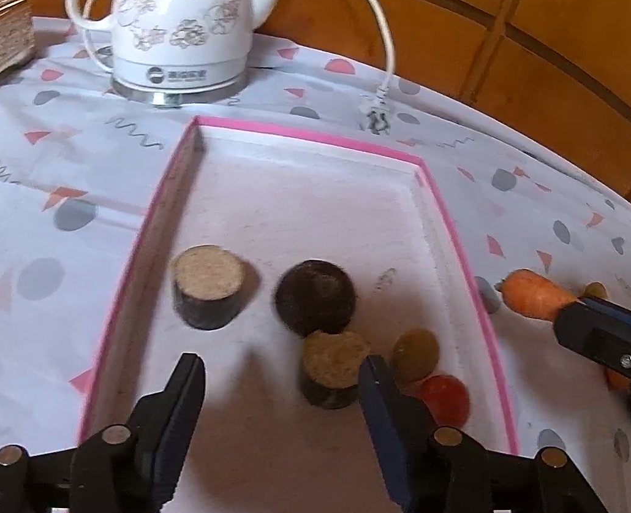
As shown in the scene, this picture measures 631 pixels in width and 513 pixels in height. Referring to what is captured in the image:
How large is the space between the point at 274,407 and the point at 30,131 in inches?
12.33

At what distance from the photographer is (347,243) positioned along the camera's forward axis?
248mm

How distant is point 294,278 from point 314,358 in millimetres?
43

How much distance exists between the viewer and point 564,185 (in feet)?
1.51

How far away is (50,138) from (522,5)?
548mm

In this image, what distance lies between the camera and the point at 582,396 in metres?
0.22

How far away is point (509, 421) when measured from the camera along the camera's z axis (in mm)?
159

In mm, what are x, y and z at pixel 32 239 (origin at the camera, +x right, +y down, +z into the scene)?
(-177, -12, 188)

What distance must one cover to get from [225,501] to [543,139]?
1.934 feet

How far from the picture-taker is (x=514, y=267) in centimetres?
29.5

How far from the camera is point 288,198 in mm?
263

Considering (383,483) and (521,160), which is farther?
(521,160)

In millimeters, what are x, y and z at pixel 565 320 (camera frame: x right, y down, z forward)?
(101, 25, 125)

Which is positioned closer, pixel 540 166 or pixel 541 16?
pixel 541 16

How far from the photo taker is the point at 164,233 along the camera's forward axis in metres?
0.21

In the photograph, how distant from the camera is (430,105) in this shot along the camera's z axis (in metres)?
0.45

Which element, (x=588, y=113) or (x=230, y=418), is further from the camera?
(x=588, y=113)

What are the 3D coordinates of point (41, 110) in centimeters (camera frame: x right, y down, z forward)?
(-26.5, -14.8, 27.8)

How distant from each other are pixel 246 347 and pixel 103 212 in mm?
133

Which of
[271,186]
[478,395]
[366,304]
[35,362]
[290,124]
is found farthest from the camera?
[290,124]

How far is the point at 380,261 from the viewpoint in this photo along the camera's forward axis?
24.6cm

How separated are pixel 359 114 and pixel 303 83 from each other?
85mm

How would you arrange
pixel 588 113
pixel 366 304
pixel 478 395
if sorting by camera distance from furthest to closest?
pixel 588 113 → pixel 366 304 → pixel 478 395
